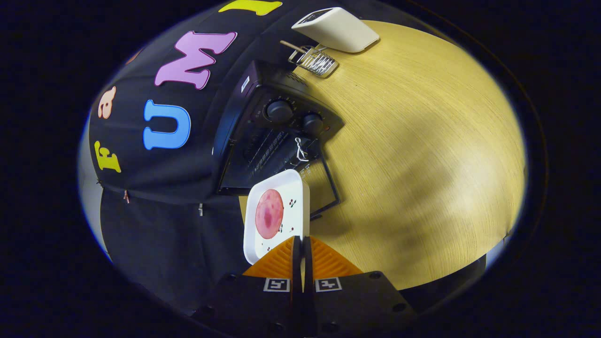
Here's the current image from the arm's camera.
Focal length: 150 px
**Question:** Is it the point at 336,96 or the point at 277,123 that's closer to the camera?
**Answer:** The point at 277,123.

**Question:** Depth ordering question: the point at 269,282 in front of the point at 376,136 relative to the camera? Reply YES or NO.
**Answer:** YES.

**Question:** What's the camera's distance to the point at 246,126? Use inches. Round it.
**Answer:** Approx. 8 in.

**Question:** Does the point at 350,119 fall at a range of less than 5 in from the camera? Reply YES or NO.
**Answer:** NO.

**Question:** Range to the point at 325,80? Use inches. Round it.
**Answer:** Approx. 14 in.

